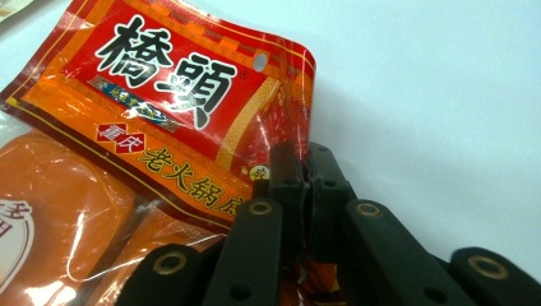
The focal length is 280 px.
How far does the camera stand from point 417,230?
11.1 centimetres

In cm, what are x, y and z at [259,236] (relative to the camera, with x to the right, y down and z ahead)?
(-0.2, 1.9, 6.1)

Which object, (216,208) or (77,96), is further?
(77,96)

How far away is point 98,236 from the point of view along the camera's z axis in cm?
9.9

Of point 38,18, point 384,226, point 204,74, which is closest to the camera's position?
point 384,226

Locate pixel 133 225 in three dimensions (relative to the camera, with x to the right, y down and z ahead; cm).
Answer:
(-4.2, 2.3, 8.6)

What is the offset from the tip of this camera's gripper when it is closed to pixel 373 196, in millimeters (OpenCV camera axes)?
(35, 12, 4)

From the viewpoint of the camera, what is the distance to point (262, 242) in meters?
0.059

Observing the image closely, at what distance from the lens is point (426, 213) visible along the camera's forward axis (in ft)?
0.374

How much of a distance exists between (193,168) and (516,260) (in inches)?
5.01

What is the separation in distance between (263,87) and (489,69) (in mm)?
124

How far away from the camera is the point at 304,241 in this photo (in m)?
0.082

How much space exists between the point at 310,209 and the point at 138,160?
0.058 metres

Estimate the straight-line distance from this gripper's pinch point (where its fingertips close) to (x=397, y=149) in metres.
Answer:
0.051

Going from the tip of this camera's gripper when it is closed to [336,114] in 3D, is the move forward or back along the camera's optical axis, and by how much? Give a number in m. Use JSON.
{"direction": "forward", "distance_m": 0.020}

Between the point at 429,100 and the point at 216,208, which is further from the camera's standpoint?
the point at 429,100

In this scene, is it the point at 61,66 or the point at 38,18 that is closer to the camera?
the point at 61,66

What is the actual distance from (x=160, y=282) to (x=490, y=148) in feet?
0.474

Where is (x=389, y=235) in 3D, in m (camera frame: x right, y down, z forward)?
(0.027, 0.018, 0.061)

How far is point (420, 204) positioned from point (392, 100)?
52 millimetres

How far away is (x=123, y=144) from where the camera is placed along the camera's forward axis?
0.306ft

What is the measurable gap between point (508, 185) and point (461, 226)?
1.20 inches

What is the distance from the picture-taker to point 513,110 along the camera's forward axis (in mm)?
134

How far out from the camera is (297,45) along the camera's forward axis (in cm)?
10.4

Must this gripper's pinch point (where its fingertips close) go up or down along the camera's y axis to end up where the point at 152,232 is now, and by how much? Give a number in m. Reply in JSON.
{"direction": "down", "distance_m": 0.019}

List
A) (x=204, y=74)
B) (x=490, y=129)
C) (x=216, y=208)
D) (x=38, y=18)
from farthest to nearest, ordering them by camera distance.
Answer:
(x=38, y=18) → (x=490, y=129) → (x=204, y=74) → (x=216, y=208)

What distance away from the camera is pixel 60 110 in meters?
0.117
